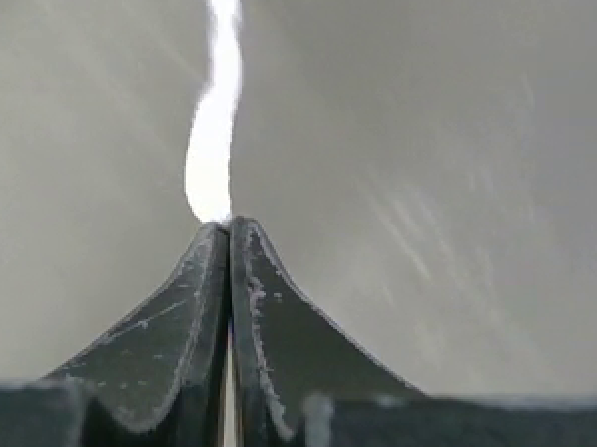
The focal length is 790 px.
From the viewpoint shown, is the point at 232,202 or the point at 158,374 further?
the point at 232,202

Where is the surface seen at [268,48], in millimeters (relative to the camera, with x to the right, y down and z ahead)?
(-12, -71, 315)

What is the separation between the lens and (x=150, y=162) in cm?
33.0

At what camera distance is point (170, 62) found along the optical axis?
320mm

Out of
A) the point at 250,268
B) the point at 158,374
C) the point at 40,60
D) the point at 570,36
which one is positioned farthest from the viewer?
the point at 40,60

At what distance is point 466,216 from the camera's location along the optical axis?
32.2cm

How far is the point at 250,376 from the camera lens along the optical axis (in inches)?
3.28

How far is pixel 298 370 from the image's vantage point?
0.273 ft

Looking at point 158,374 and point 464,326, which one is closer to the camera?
point 158,374

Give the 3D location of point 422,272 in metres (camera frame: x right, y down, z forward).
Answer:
(0.050, 0.019, 0.328)

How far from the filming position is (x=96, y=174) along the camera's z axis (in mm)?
333

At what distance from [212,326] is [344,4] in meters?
0.234

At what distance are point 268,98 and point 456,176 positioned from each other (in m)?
0.082

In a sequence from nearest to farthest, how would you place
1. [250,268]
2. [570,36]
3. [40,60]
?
[250,268] < [570,36] < [40,60]

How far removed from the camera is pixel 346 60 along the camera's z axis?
12.33 inches

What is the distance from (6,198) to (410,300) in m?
0.180

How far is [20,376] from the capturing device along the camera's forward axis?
14.02 inches

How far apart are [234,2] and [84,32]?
2.59 inches

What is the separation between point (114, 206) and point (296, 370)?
0.265 meters

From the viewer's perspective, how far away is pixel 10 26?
1.062ft

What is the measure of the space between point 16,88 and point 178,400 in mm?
289

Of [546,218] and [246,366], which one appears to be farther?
[546,218]

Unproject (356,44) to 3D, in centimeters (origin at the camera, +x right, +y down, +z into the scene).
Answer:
(2.3, -7.2, 31.2)
